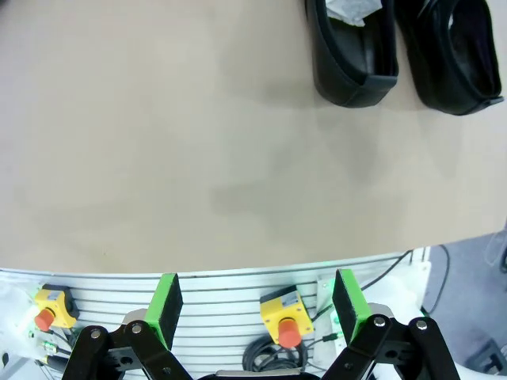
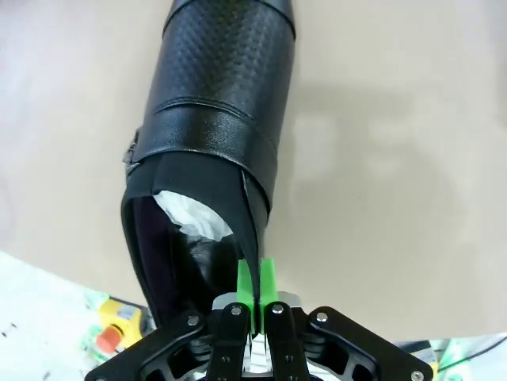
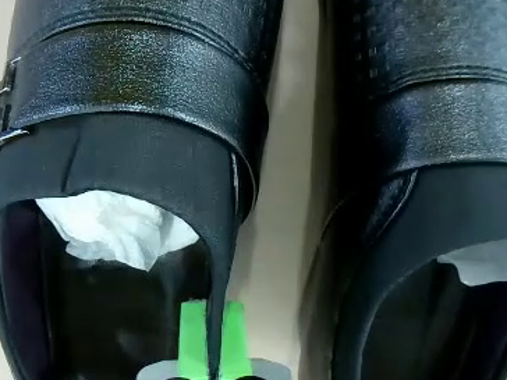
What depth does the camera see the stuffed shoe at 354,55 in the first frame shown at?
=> About 23.2 cm.
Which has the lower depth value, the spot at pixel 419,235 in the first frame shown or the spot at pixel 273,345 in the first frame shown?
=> That's the spot at pixel 419,235 in the first frame shown.
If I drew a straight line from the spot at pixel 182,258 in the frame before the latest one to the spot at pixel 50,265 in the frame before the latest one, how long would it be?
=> It comes to 26.3 cm.
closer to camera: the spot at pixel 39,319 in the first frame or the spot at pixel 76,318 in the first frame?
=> It looks like the spot at pixel 39,319 in the first frame is nearer.
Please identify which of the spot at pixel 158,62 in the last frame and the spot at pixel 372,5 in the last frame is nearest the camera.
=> The spot at pixel 158,62 in the last frame is closest.
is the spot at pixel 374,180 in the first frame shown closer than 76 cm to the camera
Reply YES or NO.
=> YES
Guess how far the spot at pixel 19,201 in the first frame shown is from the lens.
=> 30.7 cm.
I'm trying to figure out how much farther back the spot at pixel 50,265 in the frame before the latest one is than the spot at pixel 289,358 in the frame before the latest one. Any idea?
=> It's 21.4 cm deeper.
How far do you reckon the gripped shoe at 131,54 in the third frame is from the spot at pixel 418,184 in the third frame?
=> That's roughly 7.1 cm.
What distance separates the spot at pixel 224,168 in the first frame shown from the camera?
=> About 30.4 cm from the camera.
